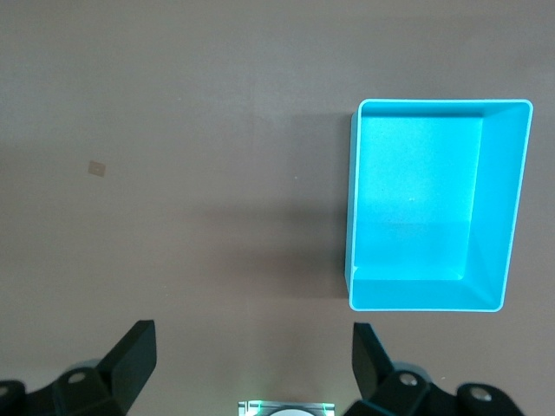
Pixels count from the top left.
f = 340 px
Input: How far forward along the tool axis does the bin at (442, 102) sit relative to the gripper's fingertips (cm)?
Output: 31.8
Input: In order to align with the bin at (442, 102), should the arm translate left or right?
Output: right
